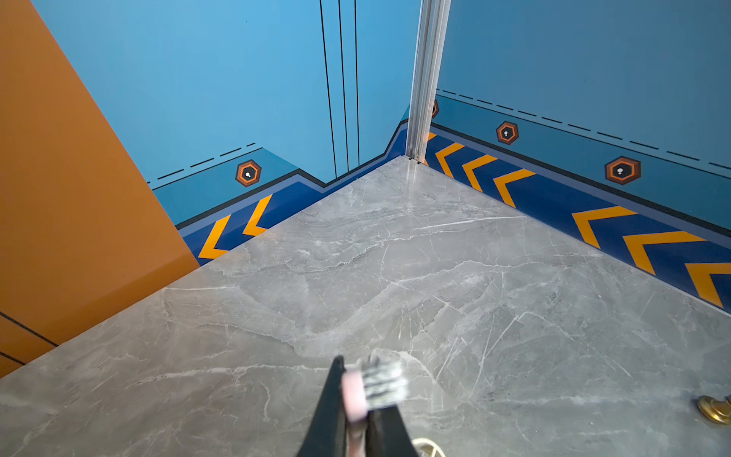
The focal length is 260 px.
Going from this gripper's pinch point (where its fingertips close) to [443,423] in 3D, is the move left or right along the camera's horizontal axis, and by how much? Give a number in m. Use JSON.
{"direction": "right", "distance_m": 0.095}

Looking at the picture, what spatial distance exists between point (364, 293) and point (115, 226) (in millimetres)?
361

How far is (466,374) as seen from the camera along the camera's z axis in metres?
0.318

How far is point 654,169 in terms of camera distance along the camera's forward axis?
40.9 cm

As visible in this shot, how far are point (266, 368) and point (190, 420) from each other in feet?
0.294

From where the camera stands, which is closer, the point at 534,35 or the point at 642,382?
the point at 642,382

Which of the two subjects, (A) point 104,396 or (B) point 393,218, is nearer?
(A) point 104,396

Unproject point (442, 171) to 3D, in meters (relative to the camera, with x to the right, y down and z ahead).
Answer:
(0.240, -0.139, 0.722)

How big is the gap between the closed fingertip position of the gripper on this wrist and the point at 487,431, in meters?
0.282

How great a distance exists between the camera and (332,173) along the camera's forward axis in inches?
23.17

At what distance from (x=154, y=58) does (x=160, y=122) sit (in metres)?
0.070

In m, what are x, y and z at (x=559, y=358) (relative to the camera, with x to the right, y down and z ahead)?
(0.260, 0.162, 0.329)

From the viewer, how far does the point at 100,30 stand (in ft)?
0.874

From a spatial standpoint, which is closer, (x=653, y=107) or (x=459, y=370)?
(x=459, y=370)

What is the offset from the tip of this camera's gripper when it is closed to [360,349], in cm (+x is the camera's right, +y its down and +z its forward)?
(0.3, 10.6, 24.7)

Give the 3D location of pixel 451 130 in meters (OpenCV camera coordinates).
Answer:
(0.237, -0.223, 0.649)

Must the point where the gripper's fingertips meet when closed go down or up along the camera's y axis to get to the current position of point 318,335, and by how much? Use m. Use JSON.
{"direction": "down", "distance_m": 0.095}

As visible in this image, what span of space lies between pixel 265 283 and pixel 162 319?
0.491 ft

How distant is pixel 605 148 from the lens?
442 millimetres

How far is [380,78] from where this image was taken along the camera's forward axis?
1.815ft

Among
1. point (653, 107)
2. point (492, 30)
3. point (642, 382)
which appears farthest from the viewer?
point (492, 30)

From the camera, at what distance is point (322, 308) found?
1.265ft

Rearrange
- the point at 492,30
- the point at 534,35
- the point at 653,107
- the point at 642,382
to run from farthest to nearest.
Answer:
the point at 492,30 > the point at 534,35 > the point at 653,107 > the point at 642,382

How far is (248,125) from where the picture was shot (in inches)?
16.24

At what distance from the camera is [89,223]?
0.332 meters

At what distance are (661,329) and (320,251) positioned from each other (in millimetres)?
508

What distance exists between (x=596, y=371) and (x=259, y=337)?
43.6cm
